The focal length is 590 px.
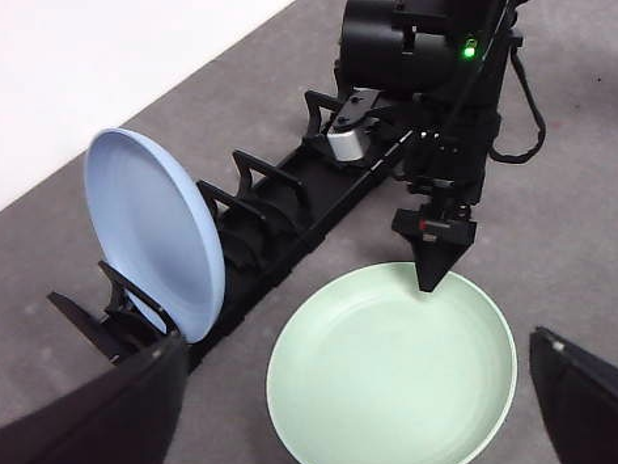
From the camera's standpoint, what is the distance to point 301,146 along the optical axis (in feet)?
2.301

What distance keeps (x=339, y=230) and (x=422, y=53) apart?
257 mm

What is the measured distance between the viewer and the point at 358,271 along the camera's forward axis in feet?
1.779

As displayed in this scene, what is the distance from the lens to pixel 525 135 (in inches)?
24.93

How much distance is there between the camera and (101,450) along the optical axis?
0.322 feet

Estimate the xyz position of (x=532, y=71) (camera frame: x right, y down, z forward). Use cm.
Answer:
(27.1, -19.5, 70.4)

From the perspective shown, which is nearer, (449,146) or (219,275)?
(449,146)

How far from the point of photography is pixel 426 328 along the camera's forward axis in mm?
505

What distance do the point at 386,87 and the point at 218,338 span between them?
0.939 feet

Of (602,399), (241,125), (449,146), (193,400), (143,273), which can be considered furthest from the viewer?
(241,125)

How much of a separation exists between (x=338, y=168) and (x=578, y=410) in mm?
580

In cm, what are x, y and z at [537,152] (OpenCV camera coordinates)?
(24.0, -8.4, 60.9)

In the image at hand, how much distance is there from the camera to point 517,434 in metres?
0.430

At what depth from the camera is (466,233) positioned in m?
0.468

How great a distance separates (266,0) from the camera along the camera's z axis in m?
0.970

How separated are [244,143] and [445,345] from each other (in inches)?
15.80

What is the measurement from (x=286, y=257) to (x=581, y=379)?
1.625 ft

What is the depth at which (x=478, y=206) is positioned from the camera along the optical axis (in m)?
0.583

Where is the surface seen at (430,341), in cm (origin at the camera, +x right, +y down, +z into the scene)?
(10.2, 9.3, 49.6)

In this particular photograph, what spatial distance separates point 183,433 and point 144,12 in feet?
1.918

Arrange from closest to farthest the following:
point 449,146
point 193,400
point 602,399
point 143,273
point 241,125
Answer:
point 602,399 → point 449,146 → point 193,400 → point 143,273 → point 241,125

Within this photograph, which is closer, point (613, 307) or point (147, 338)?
point (613, 307)

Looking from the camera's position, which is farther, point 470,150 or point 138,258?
point 138,258
